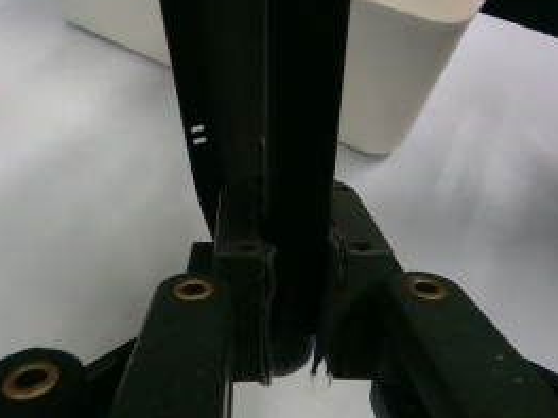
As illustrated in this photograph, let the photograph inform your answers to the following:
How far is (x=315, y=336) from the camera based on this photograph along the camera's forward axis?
0.317 feet

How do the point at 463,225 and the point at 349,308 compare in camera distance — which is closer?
the point at 349,308

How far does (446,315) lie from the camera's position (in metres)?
0.068

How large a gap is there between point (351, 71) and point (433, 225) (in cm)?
9.5

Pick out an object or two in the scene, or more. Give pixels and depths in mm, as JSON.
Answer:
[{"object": "white tub", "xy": [416, 64], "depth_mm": 229}, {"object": "black phone case", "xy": [268, 107], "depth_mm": 73}]

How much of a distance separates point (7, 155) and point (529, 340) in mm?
285

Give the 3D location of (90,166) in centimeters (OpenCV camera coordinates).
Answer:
(-10.7, -2.4, 25.1)

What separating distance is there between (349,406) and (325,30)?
16.8 centimetres

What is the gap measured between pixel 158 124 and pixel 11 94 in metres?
0.098

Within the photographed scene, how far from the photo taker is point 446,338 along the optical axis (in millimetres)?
63

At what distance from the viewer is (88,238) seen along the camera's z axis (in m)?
0.222

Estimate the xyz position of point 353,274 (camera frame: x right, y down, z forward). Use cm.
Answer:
(1.2, 1.1, 8.0)

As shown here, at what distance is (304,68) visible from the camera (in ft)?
0.221

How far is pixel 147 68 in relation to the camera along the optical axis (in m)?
0.310

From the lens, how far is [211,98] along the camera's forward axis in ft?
0.456

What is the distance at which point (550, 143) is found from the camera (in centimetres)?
31.9

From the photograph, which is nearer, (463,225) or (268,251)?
(268,251)

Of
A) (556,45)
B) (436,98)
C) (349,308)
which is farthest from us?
(556,45)
